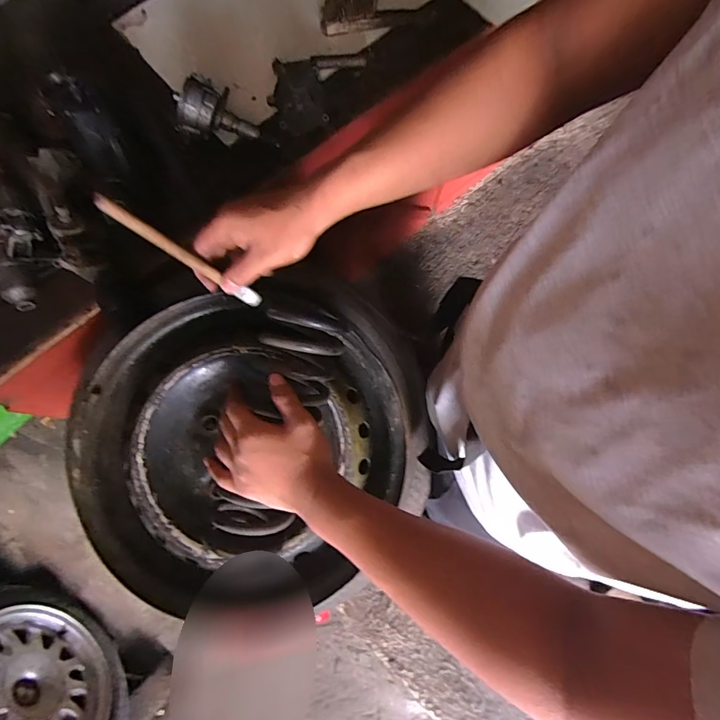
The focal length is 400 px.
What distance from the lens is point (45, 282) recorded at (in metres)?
0.664

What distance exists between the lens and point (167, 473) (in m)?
0.476

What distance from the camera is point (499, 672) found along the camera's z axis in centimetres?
23.5

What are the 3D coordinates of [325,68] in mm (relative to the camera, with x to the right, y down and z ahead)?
(-62, -522, 724)

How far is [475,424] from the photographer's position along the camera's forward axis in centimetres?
33.8

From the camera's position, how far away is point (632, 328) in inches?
8.43

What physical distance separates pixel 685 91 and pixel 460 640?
0.318 m

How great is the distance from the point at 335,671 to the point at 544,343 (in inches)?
52.91

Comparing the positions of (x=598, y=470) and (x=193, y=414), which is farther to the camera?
(x=193, y=414)

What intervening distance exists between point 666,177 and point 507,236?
128.2 cm

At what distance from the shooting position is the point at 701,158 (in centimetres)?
18.1

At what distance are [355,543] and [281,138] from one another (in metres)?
0.654

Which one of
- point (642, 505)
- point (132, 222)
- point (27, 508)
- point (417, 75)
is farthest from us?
point (27, 508)

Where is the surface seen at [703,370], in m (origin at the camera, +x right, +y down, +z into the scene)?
(0.150, 0.005, 0.177)

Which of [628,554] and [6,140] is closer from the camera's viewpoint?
[628,554]

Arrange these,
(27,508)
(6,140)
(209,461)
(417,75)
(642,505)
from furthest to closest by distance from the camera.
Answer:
(27,508) → (417,75) → (6,140) → (209,461) → (642,505)

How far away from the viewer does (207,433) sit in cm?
49.6

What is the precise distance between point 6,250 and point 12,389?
22.5 cm

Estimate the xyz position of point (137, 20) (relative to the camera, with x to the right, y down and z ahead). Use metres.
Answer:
(-0.424, -0.647, 0.770)

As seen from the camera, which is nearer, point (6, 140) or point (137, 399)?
point (137, 399)

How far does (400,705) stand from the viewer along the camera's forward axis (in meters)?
1.180

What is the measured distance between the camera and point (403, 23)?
0.750 meters

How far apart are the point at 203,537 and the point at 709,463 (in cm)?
46.6
